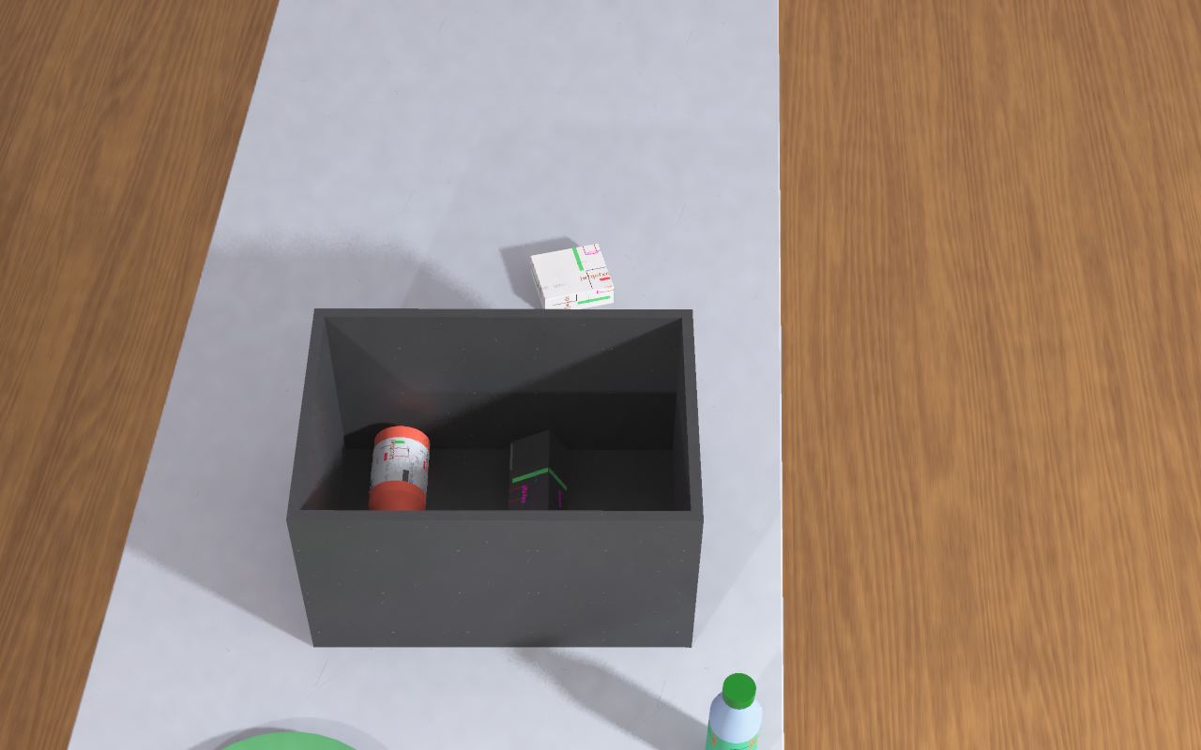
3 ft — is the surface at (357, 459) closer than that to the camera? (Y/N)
N
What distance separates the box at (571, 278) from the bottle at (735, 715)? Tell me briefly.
Going straight from the box at (571, 278) to the bottle at (735, 715) covers 2.1 ft.
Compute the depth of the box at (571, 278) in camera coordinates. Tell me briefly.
From where the picture was taken, the box at (571, 278) is about 6.8 ft away.
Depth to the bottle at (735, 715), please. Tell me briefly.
Looking through the camera, the bottle at (735, 715) is about 5.2 ft away.
